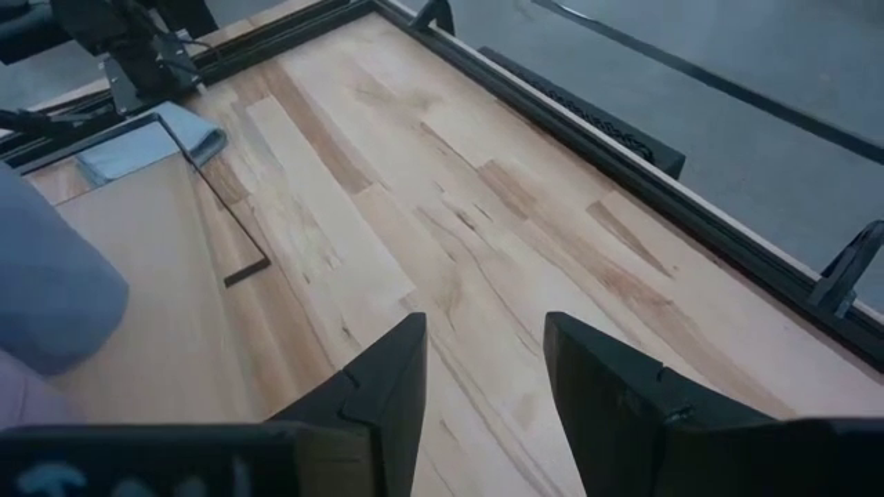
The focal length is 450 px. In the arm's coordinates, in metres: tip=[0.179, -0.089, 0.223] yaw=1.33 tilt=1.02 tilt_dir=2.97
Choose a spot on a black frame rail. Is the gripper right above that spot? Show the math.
Black frame rail: pixel (854, 329)
Going straight down, the gripper lands at: (501, 496)
Error right in the image ≈ 0.260 m
Error up in the image ≈ 0.098 m
Image right, in the arm's axes = (cos(yaw), sin(yaw)) = (cos(1.33), sin(1.33)) = (0.238, 0.971)
Image up, in the arm's axes = (-sin(yaw), cos(yaw)) = (-0.971, 0.238)
Move = error right × image right + error up × image up = 0.260 × (0.238, 0.971) + 0.098 × (-0.971, 0.238) = (-0.033, 0.276) m
Goal = tip + move = (0.179, -0.089) + (-0.033, 0.276) = (0.146, 0.187) m
Distance to move = √((-0.033)² + 0.276²) = 0.278 m
Lined up (within 0.02 m)? 0.278 ≥ 0.02, so no
